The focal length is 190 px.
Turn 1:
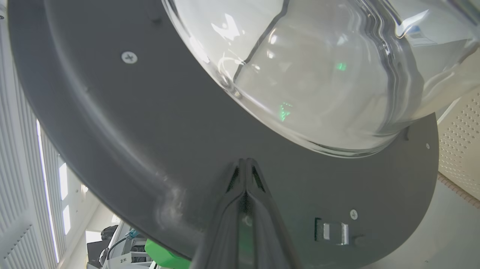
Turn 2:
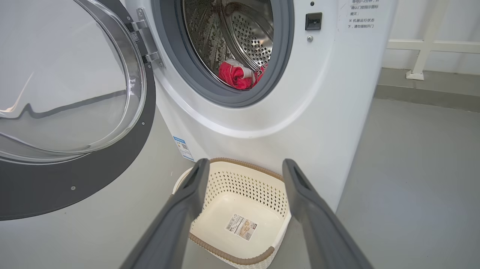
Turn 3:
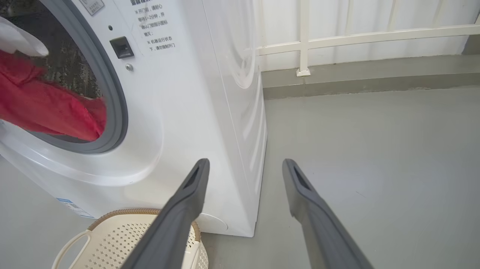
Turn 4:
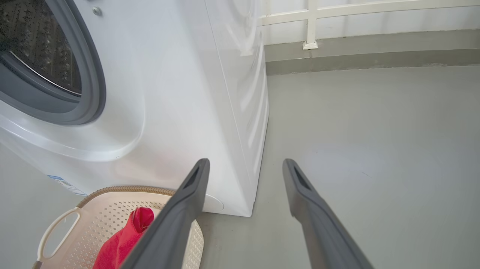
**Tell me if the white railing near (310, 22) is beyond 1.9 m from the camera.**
nope

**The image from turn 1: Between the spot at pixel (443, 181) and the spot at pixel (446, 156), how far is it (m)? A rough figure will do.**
about 0.06 m

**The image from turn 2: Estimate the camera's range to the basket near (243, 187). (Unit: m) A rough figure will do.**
about 0.58 m

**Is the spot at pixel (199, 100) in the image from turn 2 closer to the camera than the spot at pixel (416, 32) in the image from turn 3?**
yep

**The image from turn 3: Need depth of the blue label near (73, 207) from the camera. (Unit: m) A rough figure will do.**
about 0.56 m

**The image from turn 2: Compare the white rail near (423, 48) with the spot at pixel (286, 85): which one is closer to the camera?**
the spot at pixel (286, 85)

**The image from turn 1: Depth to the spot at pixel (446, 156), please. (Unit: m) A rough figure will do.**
about 0.42 m

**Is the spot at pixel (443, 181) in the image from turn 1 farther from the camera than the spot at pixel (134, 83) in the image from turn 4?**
yep

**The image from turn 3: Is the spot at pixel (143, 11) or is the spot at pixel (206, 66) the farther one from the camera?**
the spot at pixel (206, 66)

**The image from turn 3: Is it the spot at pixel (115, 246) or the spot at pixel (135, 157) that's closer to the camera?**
the spot at pixel (135, 157)

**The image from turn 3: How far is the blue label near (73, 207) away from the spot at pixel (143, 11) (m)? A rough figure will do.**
about 0.66 m

